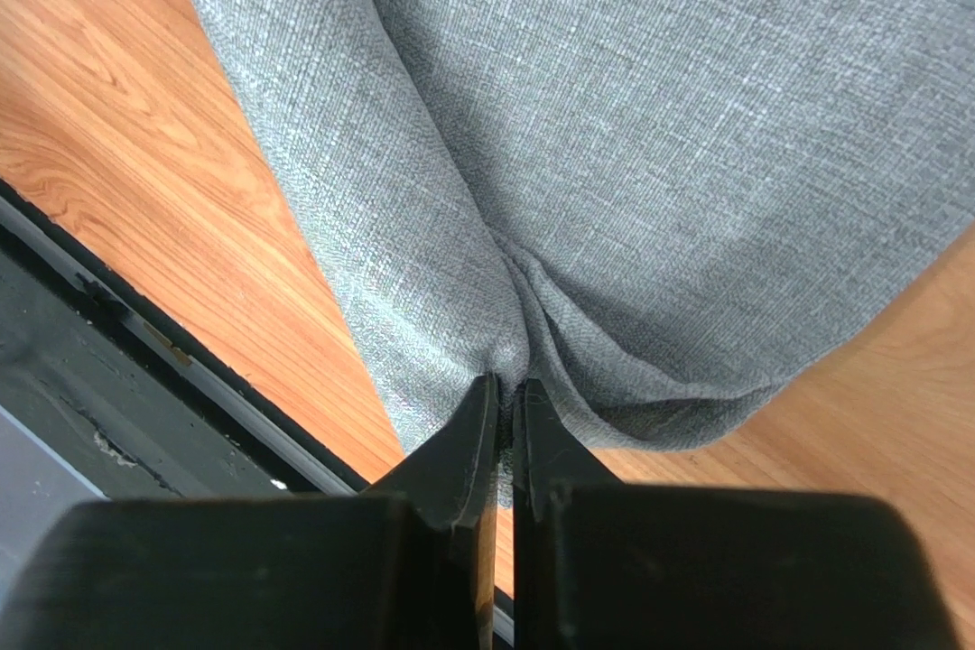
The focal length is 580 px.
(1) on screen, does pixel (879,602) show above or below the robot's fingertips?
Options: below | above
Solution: below
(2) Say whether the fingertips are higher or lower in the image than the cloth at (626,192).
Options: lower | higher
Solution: lower
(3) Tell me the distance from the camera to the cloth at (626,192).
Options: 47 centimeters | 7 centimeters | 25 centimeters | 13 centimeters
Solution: 13 centimeters
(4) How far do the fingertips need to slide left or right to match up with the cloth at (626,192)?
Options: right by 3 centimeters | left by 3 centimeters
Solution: right by 3 centimeters
